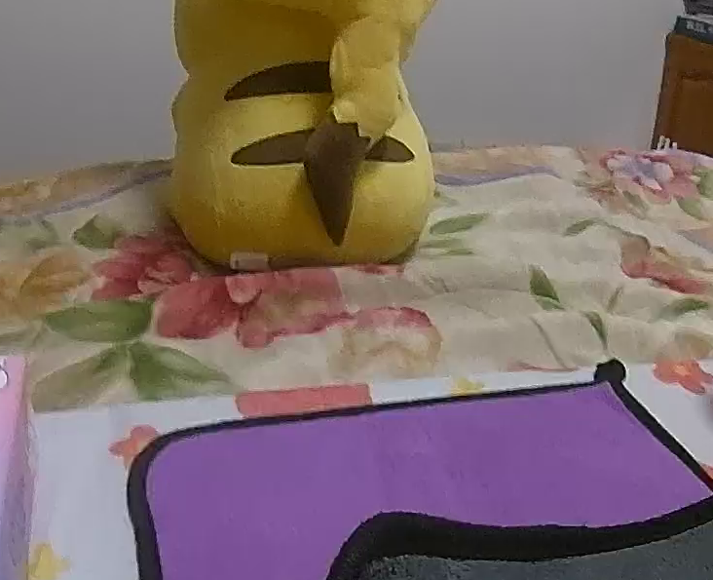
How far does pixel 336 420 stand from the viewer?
37.8 centimetres

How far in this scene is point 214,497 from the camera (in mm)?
312

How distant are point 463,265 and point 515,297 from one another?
63mm

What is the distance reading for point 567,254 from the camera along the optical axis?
708 millimetres

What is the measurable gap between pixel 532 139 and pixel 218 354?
1.539 metres

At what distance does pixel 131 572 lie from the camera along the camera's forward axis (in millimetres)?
267

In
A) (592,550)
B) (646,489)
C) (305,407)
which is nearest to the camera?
(592,550)

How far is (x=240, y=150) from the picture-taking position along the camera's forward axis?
576mm

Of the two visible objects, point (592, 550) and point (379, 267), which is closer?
point (592, 550)

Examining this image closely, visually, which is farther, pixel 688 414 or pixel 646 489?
pixel 688 414

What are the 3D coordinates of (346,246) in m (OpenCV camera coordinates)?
(-0.008, -0.036, 0.601)

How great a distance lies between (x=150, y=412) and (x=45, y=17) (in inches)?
50.55

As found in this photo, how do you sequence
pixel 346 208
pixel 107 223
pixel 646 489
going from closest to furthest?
pixel 646 489 < pixel 346 208 < pixel 107 223

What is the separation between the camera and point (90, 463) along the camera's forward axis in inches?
13.07

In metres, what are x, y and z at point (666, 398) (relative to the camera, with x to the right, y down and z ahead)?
(0.204, 0.064, 0.443)

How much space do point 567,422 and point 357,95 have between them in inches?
11.59

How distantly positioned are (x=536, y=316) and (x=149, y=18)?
46.74 inches

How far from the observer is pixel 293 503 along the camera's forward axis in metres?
0.315

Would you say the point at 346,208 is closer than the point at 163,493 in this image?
No

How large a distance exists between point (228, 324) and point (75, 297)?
14.4 cm

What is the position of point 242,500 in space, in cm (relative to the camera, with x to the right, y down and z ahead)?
(-5.1, 9.3, 31.2)

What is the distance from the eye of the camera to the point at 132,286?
1.930 feet

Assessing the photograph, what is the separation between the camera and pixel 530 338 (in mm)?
537
